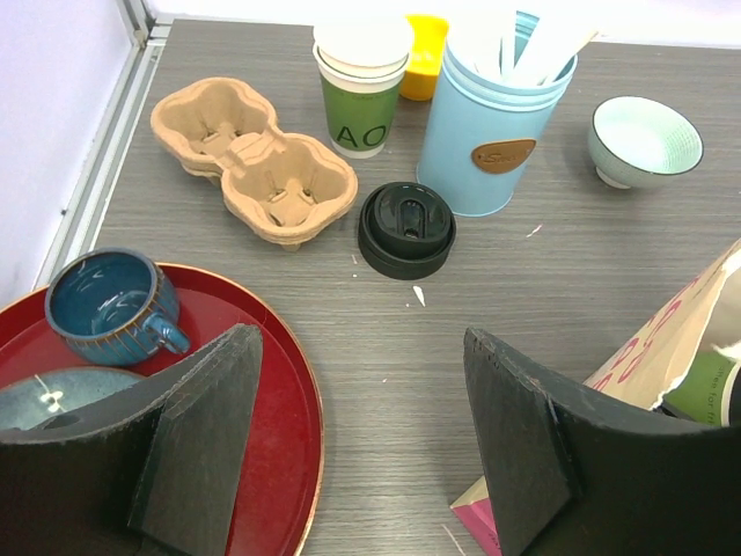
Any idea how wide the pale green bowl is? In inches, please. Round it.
approximately 4 inches

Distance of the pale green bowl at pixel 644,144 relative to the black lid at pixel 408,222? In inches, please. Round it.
approximately 12 inches

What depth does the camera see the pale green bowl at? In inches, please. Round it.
approximately 19 inches

